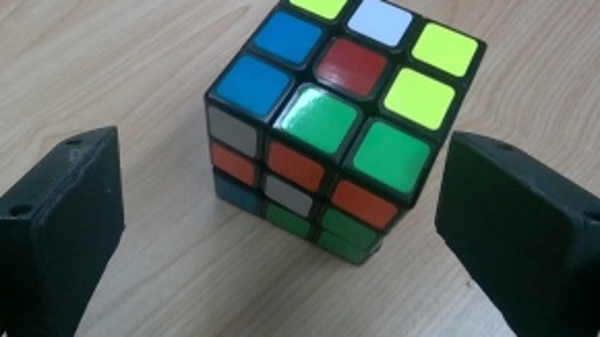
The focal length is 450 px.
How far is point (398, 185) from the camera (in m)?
0.101
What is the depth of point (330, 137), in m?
0.108
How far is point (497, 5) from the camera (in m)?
0.204
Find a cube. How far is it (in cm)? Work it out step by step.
Position in the image: (340, 116)
Edges: (231, 64), (433, 160)
Apparent span = sqrt((433 - 231)**2 + (160 - 64)**2) = 224 px
True span ~ 5.4 cm
Distance from the camera = focal length * true span / apparent span = 450 * 5.4 / 224 = 10.8 cm
